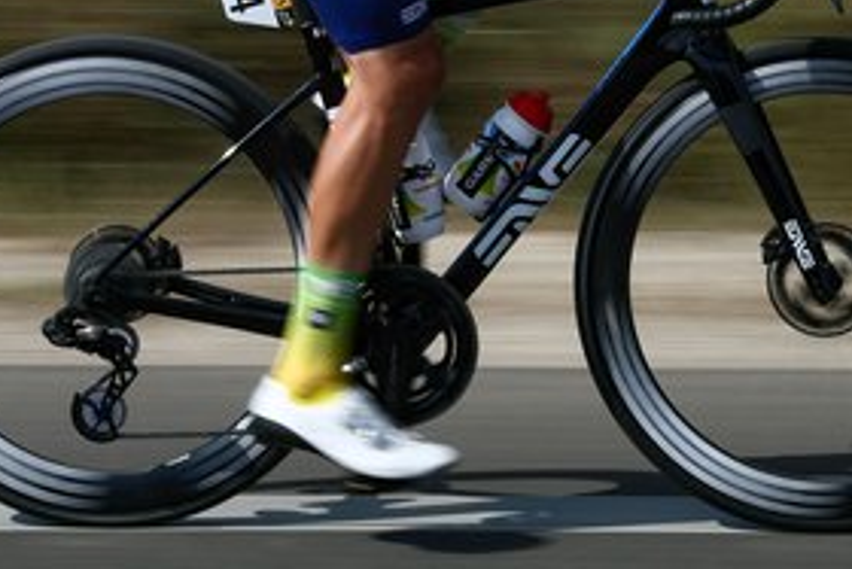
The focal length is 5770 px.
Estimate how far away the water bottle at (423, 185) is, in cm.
972.7
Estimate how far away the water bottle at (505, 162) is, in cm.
980.5
